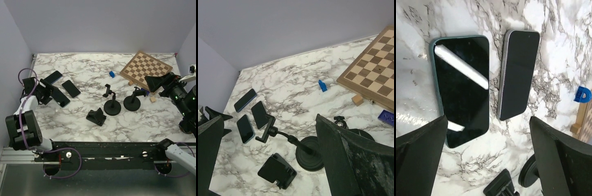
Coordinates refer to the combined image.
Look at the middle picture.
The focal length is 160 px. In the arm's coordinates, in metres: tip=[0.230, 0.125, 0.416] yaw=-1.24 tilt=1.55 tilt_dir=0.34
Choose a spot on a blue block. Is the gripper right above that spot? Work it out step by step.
Blue block: pixel (391, 119)
Going straight down, the gripper lands at: (356, 187)
Error right in the image ≈ 0.143 m
Error up in the image ≈ 0.152 m
Image right, in the arm's axes = (cos(yaw), sin(yaw)) = (cos(-1.24), sin(-1.24)) = (0.325, -0.946)
Image up, in the arm's axes = (-sin(yaw), cos(yaw)) = (0.946, 0.325)
Move = error right × image right + error up × image up = 0.143 × (0.325, -0.946) + 0.152 × (0.946, 0.325) = (0.190, -0.086) m
New position = tip + move = (0.230, 0.125) + (0.190, -0.086) = (0.420, 0.039) m
Length of the move = √(0.190² + (-0.086)²) = 0.209 m
Lined up (within 0.02 m)? 0.209 ≥ 0.02, so no
